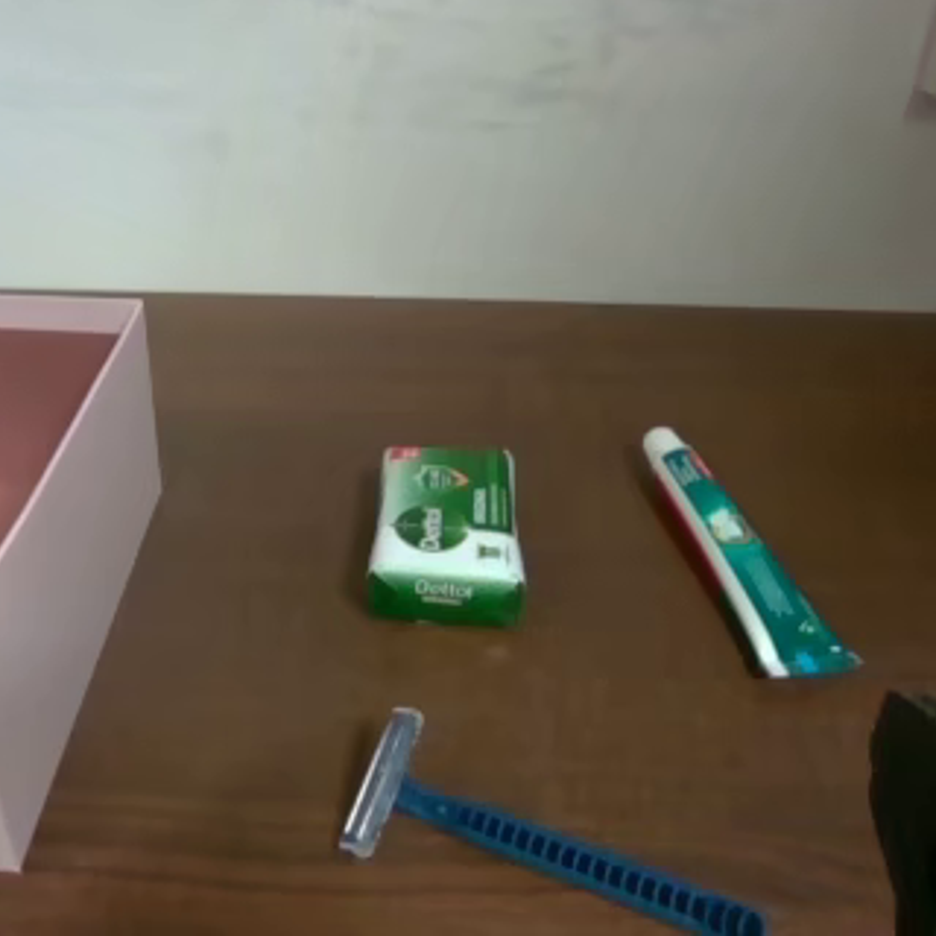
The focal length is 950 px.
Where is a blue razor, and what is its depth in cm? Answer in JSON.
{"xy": [533, 846], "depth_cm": 27.0}
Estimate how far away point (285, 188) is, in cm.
59.5
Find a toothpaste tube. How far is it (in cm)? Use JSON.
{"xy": [794, 642], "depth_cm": 33.7}
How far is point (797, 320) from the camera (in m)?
0.62
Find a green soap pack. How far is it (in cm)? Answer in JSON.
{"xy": [448, 560], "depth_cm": 34.7}
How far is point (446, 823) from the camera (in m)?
0.28
